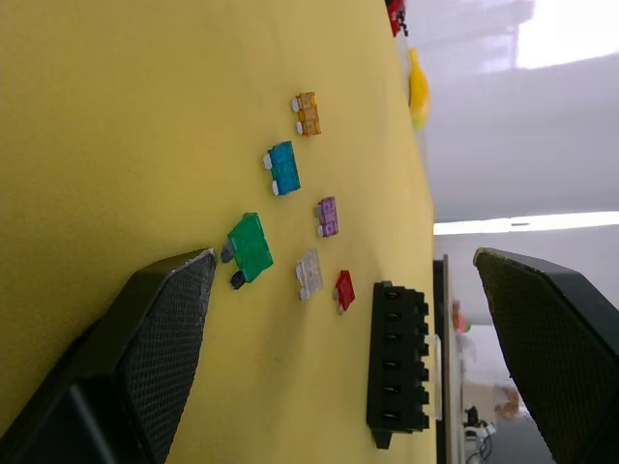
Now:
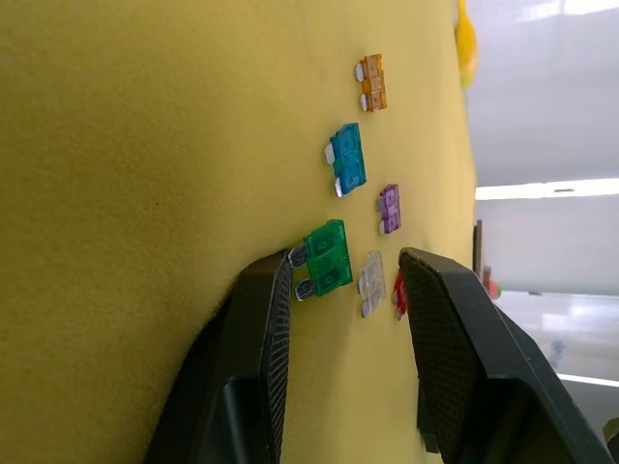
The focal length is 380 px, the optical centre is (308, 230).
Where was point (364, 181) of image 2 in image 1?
[298, 187]
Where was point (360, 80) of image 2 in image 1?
[295, 111]
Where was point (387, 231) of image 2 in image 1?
[325, 235]
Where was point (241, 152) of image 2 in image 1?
[192, 150]
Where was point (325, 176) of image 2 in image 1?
[264, 178]
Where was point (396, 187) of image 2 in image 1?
[332, 199]
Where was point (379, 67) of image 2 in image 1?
[313, 101]
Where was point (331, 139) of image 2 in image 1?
[268, 151]
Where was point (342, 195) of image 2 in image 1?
[279, 195]
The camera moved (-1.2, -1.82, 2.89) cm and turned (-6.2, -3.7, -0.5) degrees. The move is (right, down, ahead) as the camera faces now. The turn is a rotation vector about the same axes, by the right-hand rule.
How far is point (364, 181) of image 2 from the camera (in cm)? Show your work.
In image 1: (298, 187)
Lens distortion: small
Corrected for the turn = (298, 187) rotated by (6.2, 3.7, 0.5) degrees = (323, 145)
Disparity in x = 323 - 364 = -41 px
Pixels from centre = 323 - 308 = 15 px
Depth = (focal length × move right - pixels from centre × move ahead) / disparity = (380 × (-1.2) - 15 × 2.89) / (-41) = (-456 - 43.35) / (-41) = -499.35 / (-41) = 12.2 cm
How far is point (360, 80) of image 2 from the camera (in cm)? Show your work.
In image 1: (295, 111)
Lens distortion: small
Corrected for the turn = (295, 111) rotated by (6.2, 3.7, 0.5) degrees = (321, 64)
Disparity in x = 321 - 360 = -39 px
Pixels from centre = 321 - 308 = 13 px
Depth = (focal length × move right - pixels from centre × move ahead) / disparity = (380 × (-1.2) - 13 × 2.89) / (-39) = (-456 - 37.57) / (-39) = -493.57 / (-39) = 12.7 cm
